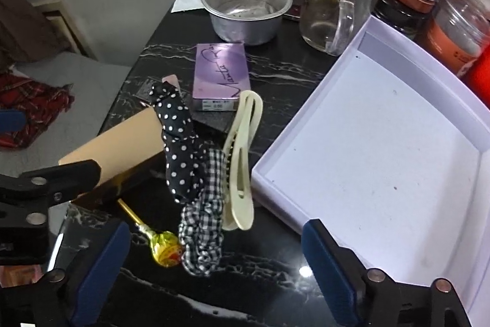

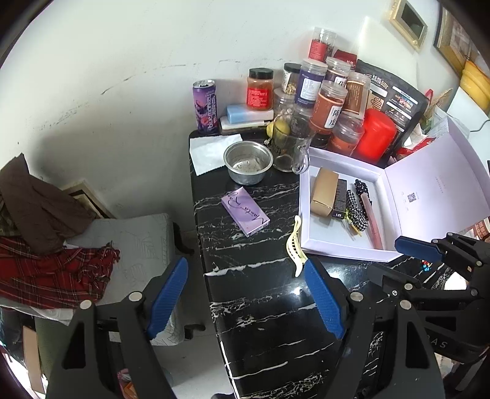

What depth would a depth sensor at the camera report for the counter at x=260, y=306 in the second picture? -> 0.270 metres.
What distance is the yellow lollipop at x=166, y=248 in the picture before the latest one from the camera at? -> The depth is 0.177 metres.
